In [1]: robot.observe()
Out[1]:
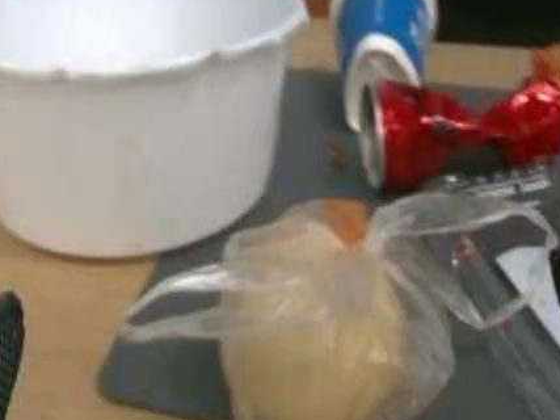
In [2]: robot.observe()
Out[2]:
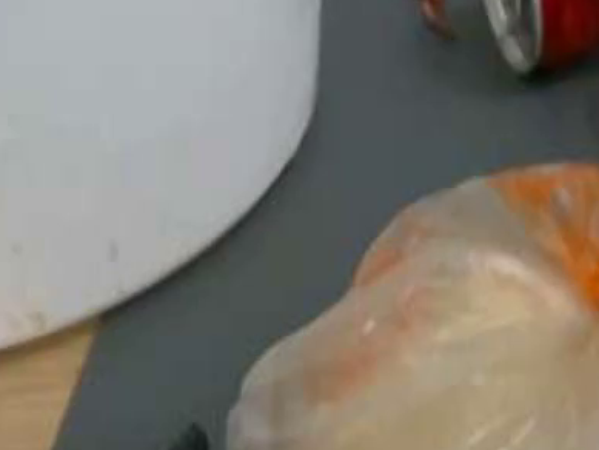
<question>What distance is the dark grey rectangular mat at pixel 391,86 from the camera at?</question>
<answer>27.5 cm</answer>
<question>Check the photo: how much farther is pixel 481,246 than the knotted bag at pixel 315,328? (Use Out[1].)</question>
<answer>13.5 cm</answer>
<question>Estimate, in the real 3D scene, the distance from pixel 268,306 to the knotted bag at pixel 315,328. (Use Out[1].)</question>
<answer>1.8 cm</answer>
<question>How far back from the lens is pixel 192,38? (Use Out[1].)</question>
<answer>49.6 cm</answer>
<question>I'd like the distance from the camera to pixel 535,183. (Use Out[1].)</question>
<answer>41.7 cm</answer>
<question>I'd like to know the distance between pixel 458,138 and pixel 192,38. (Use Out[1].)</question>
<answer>20.9 cm</answer>
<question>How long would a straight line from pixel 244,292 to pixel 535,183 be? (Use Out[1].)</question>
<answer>25.1 cm</answer>
